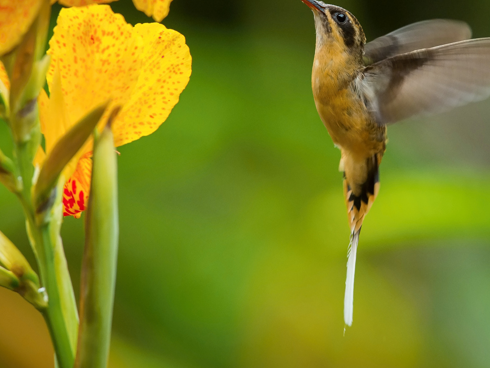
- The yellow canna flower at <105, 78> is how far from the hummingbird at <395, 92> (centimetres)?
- 14 cm.
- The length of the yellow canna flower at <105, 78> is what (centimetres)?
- 6 cm.
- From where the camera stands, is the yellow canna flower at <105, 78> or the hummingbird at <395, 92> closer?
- The yellow canna flower.
